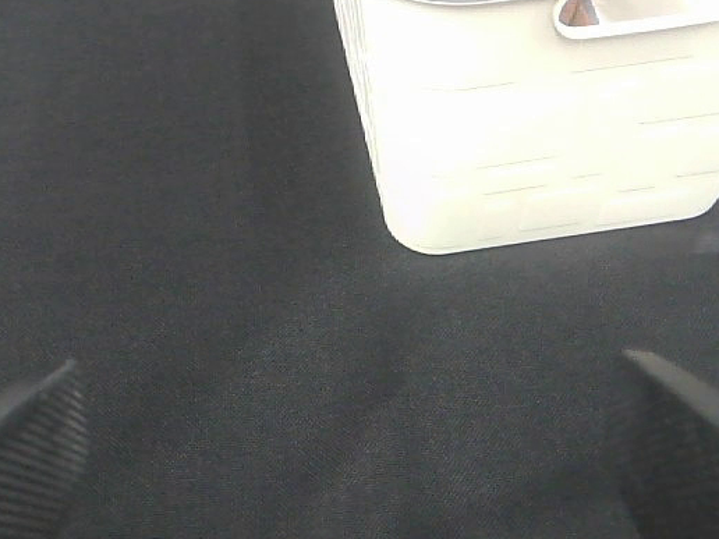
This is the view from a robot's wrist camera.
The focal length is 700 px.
From where the camera stands, is the spot at [638, 131] or the spot at [555, 217] closer? Tell me briefly. The spot at [638, 131] is closer to the camera.
Could you estimate how far the spot at [495, 198] is from the camera? Tell me briefly. It's 0.392 metres away.
Given the spot at [21, 334] and the spot at [110, 107], return the one closer to the camera. Tell me briefly. Pretty sure it's the spot at [21, 334].
How far does the spot at [56, 351] lie from the point of view of this shot? Tell me briefly. Depth: 0.409 metres.
Give the depth of the spot at [569, 440] relative to the camera. Tell me briefly. 0.371 metres or so.
Compute the norm of the vector from the spot at [638, 131] to the spot at [495, 198]. Tell me briefly. Approximately 0.081 metres.
how far is the spot at [569, 440] from the spot at [110, 107] in real life
Tell me briefly. Estimated: 0.404 metres.
